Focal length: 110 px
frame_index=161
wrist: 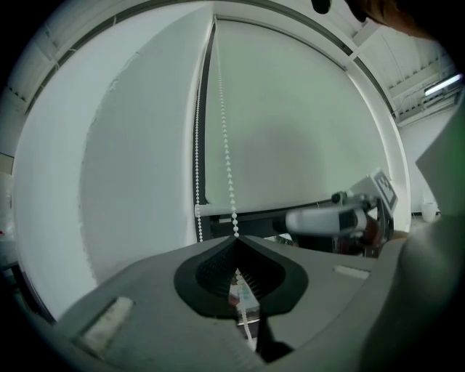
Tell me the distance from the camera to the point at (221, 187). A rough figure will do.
Roughly 0.21 metres.
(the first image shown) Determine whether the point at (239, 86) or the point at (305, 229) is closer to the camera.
Looks like the point at (305, 229).
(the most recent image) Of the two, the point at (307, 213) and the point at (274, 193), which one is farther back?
It would be the point at (274, 193).
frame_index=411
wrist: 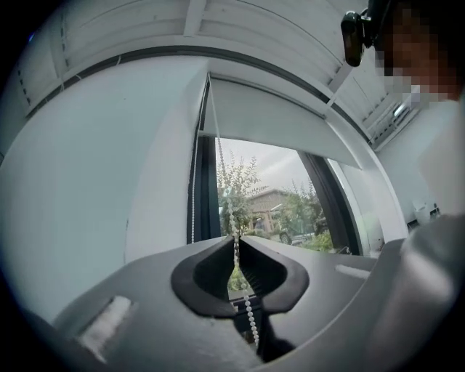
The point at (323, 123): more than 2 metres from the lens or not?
no
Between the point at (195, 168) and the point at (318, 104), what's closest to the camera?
Pretty sure it's the point at (195, 168).
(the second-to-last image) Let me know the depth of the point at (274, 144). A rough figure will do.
That's 0.23 metres.
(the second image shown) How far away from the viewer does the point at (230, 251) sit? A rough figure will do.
Around 0.09 metres.
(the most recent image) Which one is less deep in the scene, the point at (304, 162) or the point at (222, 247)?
Closer: the point at (222, 247)
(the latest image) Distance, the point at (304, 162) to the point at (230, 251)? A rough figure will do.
I'd say 0.78 metres.
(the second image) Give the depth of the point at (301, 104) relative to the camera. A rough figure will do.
About 1.00 metres.
